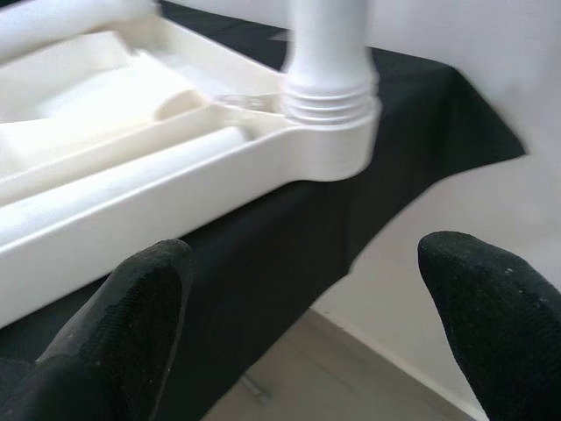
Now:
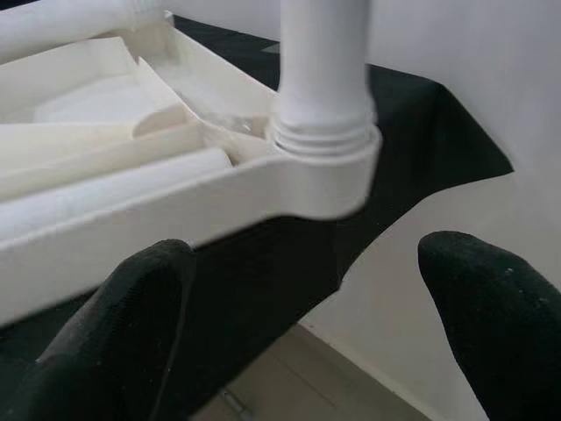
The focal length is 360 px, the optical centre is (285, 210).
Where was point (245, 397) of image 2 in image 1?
[261, 380]
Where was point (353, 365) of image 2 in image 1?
[367, 352]
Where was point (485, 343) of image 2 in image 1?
on the gripper
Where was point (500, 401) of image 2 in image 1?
on the gripper
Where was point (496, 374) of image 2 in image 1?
on the gripper
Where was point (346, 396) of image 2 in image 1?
[360, 383]
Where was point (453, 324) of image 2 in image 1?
on the gripper
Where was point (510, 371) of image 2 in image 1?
on the gripper
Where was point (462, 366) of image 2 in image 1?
on the gripper
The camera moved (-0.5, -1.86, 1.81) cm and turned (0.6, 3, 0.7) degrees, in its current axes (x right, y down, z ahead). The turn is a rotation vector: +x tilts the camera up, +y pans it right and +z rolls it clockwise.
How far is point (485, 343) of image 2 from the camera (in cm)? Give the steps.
In image 1: it moves with the camera, so can't triangulate
Depth by eye ≈ 7.3 cm
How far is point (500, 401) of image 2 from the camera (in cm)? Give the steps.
In image 1: it moves with the camera, so can't triangulate
Depth by eye ≈ 7.0 cm
